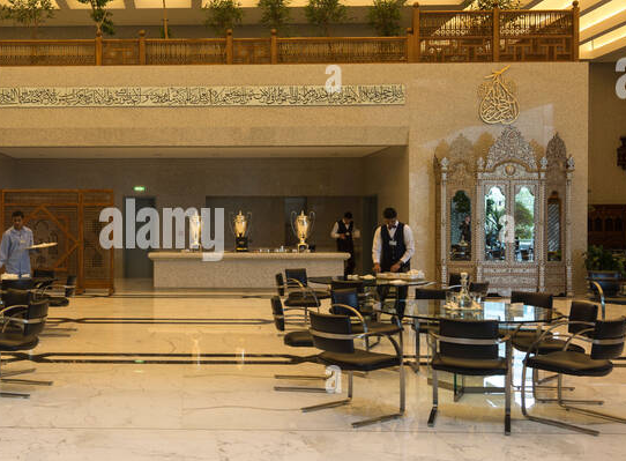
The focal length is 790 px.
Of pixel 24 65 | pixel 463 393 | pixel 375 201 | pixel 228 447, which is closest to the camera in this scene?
pixel 228 447

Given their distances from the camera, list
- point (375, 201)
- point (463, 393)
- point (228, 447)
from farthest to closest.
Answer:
point (375, 201)
point (463, 393)
point (228, 447)

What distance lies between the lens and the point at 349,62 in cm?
1388

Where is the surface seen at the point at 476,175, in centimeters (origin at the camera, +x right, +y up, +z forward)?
(256, 87, 1372)

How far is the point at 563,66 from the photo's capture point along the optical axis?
46.4ft

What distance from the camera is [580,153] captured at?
14.1m

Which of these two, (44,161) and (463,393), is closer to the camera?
(463,393)

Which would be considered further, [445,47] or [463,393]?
[445,47]

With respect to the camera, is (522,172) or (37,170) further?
(37,170)

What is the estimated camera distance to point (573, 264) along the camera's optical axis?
1411 cm

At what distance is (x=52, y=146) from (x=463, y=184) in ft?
22.8

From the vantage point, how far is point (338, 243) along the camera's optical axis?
15.3 metres

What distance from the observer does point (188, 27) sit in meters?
18.6

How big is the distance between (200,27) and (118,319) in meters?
10.3

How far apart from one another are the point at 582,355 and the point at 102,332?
18.0 feet

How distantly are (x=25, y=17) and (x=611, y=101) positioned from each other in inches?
582

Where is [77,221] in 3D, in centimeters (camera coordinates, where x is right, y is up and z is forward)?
(-428, 18, 1389)

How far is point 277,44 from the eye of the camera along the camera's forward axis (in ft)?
45.4

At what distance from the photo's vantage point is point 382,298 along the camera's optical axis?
7690 mm

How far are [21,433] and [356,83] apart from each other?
10.3 meters

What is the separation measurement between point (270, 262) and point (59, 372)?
765 centimetres

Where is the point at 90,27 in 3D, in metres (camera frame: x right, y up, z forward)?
(-5.30, 4.84, 18.45)

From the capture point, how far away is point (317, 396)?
5.88 metres
